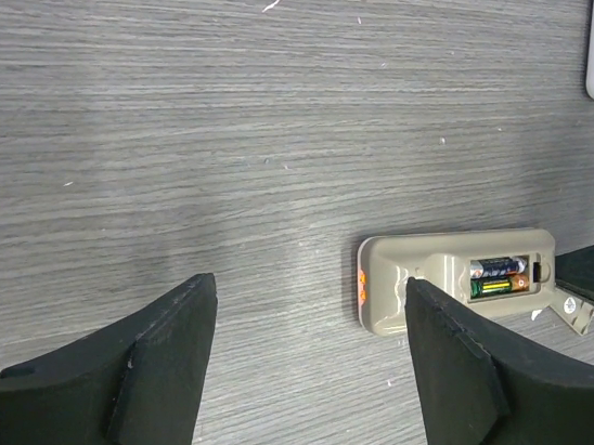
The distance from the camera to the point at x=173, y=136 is 20.3 cm.
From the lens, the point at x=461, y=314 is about 10.7 cm away.
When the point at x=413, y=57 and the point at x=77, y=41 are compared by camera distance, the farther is the point at x=413, y=57.
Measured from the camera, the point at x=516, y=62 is 28.1 cm away.
